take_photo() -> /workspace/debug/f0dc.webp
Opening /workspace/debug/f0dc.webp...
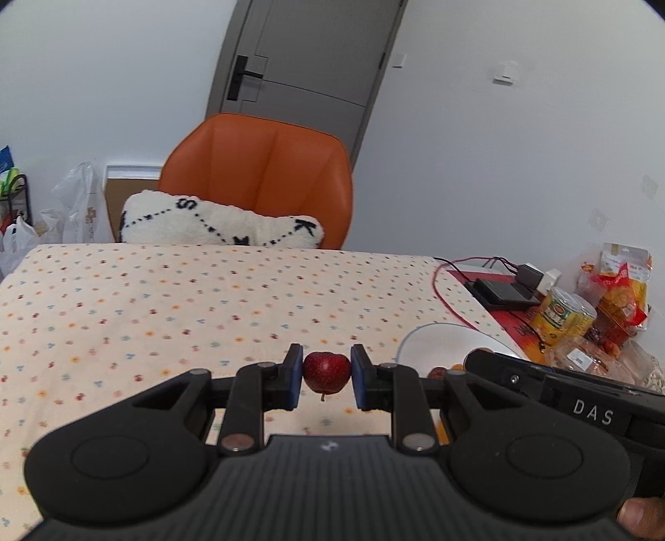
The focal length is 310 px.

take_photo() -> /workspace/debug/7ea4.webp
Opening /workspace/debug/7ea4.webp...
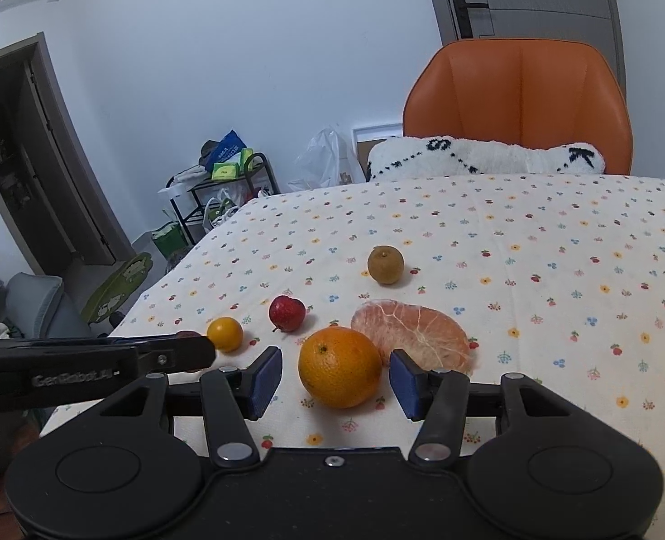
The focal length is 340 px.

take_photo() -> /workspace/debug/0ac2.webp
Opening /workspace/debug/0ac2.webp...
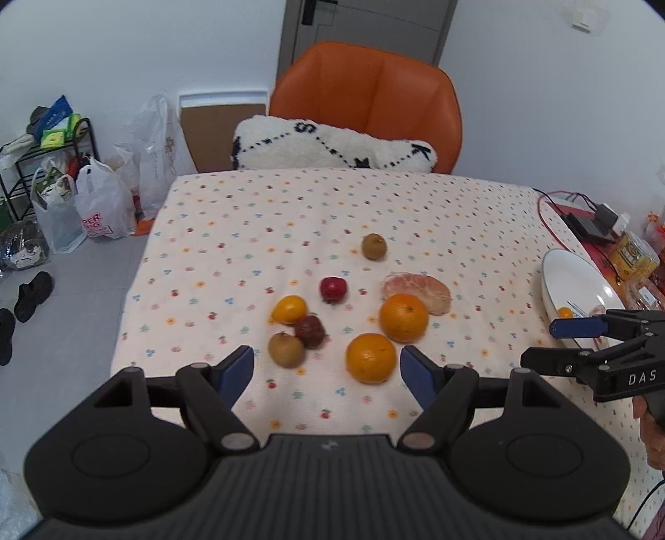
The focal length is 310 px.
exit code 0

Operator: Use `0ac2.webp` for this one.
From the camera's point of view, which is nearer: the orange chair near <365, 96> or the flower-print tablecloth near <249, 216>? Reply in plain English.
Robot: Closer: the flower-print tablecloth
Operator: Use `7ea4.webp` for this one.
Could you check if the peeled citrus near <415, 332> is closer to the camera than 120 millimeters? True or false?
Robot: false
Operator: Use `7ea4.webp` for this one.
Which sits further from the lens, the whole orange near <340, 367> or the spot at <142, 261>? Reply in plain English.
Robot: The spot at <142, 261> lies farther out.
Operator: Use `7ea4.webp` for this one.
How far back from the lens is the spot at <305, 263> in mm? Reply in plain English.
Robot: About 281 millimeters.
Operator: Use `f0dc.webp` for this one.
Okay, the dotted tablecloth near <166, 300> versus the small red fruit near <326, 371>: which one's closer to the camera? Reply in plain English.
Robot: The nearer one is the small red fruit.
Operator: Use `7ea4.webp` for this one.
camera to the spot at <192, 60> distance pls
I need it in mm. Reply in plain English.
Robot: It's 1459 millimeters away.
